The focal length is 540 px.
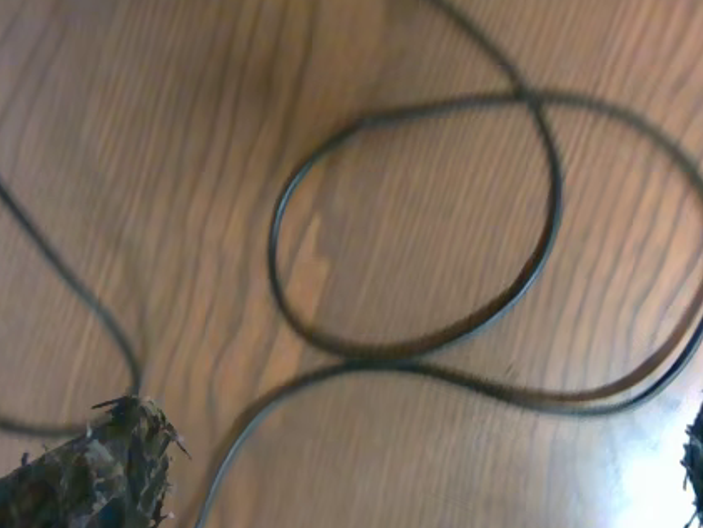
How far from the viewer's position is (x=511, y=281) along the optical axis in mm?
260

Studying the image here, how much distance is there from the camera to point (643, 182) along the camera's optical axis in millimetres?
244

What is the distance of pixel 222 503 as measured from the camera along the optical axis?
0.985 ft

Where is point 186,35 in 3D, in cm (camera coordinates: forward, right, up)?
(30.8, -9.0, 12.6)

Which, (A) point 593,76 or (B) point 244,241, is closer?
(A) point 593,76

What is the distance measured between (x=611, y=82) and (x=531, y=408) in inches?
6.42

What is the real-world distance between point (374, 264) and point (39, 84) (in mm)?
225

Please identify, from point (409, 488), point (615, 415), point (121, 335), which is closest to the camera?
point (615, 415)

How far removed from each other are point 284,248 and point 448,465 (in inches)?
5.47

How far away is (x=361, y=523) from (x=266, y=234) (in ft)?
0.517

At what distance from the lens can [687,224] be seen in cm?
23.8

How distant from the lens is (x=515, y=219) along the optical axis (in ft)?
0.853

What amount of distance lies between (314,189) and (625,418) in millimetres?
191

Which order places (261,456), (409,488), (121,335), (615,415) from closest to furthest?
(615,415) → (409,488) → (261,456) → (121,335)

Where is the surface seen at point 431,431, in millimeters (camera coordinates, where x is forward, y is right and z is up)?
(271, 41, -84)

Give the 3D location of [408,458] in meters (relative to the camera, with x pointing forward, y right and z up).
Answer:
(0.274, 0.030, -0.098)

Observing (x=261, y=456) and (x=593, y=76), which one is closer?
(x=593, y=76)

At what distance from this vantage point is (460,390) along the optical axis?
0.267 m

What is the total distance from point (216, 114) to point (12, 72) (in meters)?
0.132

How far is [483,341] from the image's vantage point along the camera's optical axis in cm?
26.4

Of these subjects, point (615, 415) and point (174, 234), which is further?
point (174, 234)

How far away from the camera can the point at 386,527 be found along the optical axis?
0.907 ft

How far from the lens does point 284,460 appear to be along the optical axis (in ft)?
0.955
